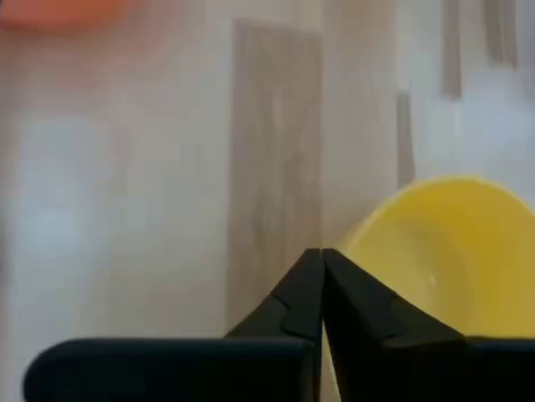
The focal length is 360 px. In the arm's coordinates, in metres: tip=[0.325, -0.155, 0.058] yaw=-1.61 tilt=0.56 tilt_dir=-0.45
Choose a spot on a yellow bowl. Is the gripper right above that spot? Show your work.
Yellow bowl: pixel (455, 243)
Spot straight below the gripper: (275, 265)
Error right in the image: about 0.101 m
Error up in the image: about 0.011 m
Image right, in the arm's axes = (cos(yaw), sin(yaw)) = (cos(-1.61), sin(-1.61)) = (-0.039, -0.999)
Image up, in the arm's axes = (-sin(yaw), cos(yaw)) = (0.999, -0.039)
Move = error right * image right + error up * image up = 0.101 * (-0.039, -0.999) + 0.011 * (0.999, -0.039) = (0.007, -0.101) m
Target = tip + move = (0.325, -0.155) + (0.007, -0.101) = (0.332, -0.256) m
Distance to move = sqrt(0.007^2 + (-0.101)^2) = 0.101 m
Lined up (within 0.02 m)? 0.101 >= 0.02, so no
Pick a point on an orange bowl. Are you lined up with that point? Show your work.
Orange bowl: pixel (16, 16)
Spot straight below the gripper: (275, 265)
Error right in the image: about -0.116 m
Error up in the image: about 0.106 m
Image right, in the arm's axes = (cos(yaw), sin(yaw)) = (cos(-1.61), sin(-1.61)) = (-0.039, -0.999)
Image up, in the arm's axes = (-sin(yaw), cos(yaw)) = (0.999, -0.039)
Move = error right * image right + error up * image up = -0.116 * (-0.039, -0.999) + 0.106 * (0.999, -0.039) = (0.110, 0.112) m
Target = tip + move = (0.325, -0.155) + (0.110, 0.112) = (0.435, -0.043) m
Distance to move = sqrt(0.110^2 + 0.112^2) = 0.157 m
Lined up (within 0.02 m)? 0.157 >= 0.02, so no
